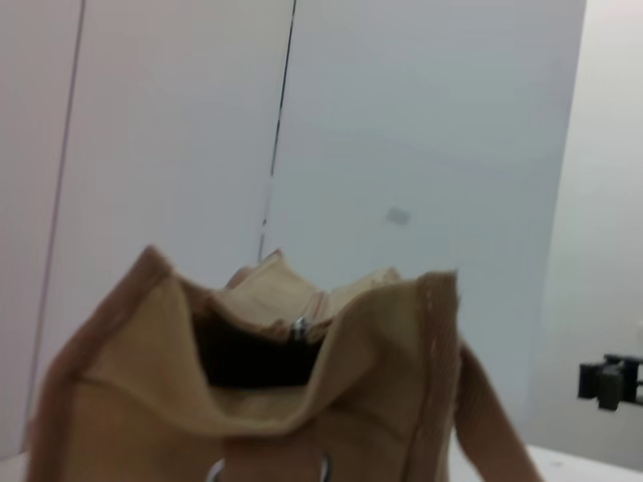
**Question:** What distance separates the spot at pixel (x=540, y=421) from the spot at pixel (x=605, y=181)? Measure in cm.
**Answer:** 67.1cm.

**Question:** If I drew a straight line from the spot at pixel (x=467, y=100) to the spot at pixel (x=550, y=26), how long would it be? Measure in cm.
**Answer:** 13.4cm.

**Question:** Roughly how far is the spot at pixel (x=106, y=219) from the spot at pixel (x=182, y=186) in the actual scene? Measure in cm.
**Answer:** 12.3cm.

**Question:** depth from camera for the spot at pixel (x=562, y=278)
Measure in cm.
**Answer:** 166.5cm.

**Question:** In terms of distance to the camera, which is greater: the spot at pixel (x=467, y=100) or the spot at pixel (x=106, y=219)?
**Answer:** The spot at pixel (x=467, y=100).

